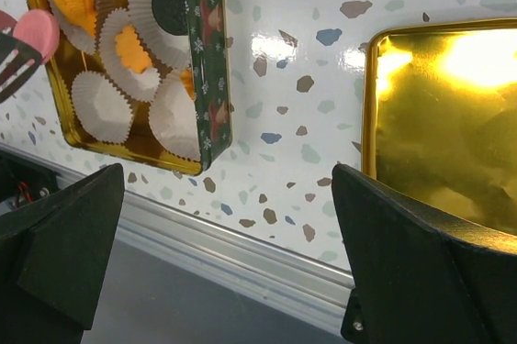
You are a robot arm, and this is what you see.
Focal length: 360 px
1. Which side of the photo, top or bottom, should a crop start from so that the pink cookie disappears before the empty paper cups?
top
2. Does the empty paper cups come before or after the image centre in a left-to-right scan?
before
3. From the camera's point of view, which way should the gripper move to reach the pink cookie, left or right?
left
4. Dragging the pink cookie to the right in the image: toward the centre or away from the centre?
toward the centre
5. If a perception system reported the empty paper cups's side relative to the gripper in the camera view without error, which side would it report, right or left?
left
